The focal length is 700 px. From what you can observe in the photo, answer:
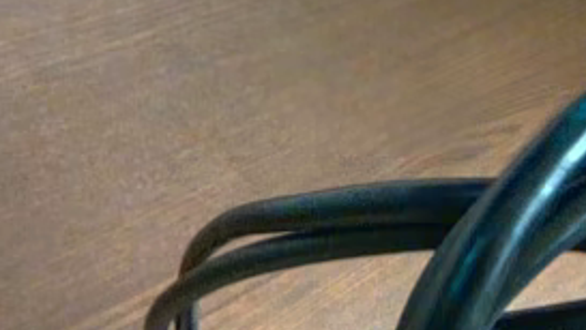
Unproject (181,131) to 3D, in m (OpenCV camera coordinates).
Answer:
(-0.064, -0.020, 0.432)

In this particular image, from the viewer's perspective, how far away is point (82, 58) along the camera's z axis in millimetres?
440

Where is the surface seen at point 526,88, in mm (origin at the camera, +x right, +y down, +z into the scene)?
(189, -62, 542)

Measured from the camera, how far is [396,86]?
501mm

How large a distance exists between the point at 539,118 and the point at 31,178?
14.14 inches

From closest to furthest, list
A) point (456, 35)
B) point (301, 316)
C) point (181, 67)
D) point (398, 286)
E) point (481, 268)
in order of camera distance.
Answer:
point (481, 268) → point (301, 316) → point (398, 286) → point (181, 67) → point (456, 35)

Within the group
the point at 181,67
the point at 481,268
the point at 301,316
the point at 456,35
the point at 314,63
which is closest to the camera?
the point at 481,268

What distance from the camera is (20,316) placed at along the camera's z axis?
355 mm

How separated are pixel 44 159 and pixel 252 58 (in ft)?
0.48

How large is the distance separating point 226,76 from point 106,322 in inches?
6.88

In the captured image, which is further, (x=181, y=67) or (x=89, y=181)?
(x=181, y=67)

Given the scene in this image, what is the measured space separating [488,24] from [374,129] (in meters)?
0.17

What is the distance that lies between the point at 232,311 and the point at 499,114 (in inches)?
10.20

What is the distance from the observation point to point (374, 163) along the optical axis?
0.46 m

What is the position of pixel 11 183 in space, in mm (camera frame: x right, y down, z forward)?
(-143, 10, 389)

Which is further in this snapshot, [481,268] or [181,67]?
[181,67]

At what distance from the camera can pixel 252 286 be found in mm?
393

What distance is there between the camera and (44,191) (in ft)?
1.28

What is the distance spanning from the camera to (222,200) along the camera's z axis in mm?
415

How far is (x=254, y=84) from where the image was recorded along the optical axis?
18.33 inches

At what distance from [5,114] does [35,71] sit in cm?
3.3

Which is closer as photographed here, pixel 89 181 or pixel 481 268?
pixel 481 268

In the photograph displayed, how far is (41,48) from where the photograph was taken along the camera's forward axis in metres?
0.44
